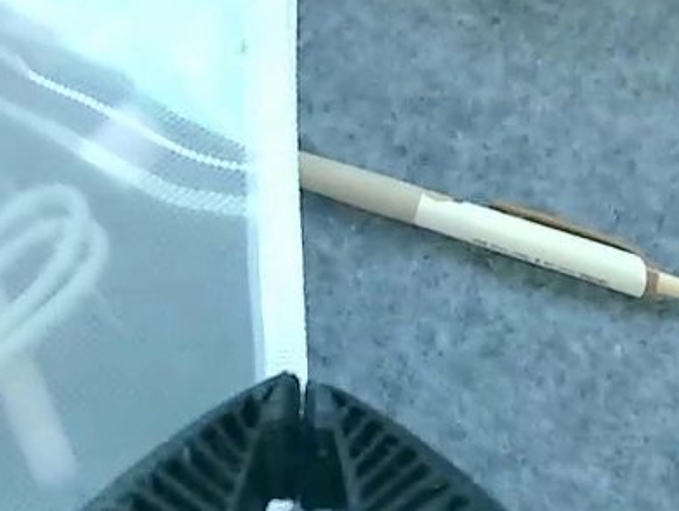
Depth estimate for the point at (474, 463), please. about 207 millimetres
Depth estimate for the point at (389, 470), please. about 105 millimetres
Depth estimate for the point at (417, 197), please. about 229 millimetres
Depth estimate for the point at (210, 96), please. about 231 millimetres
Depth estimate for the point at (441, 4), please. about 266 millimetres
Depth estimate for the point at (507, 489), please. about 204 millimetres
